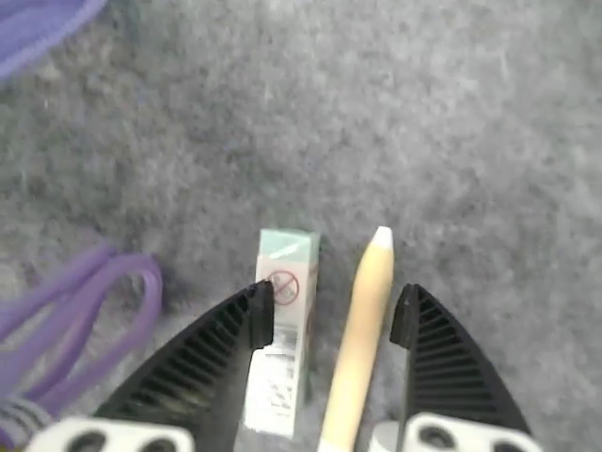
Query: Give the depth of the point at 367,135 relative to the camera. Measure in m. Roughly is fine.
Result: Around 0.13 m.
Query: Give the depth of the point at 111,410 relative to the camera. Measure in m. Roughly is fine.
Result: Around 0.08 m.
Query: Give the depth of the point at 154,251 relative to the camera. Measure in m. Roughly is fine.
Result: Around 0.14 m.
Query: Give the depth of the point at 432,47 relative to the camera. Measure in m. Roughly is fine.
Result: Around 0.13 m.
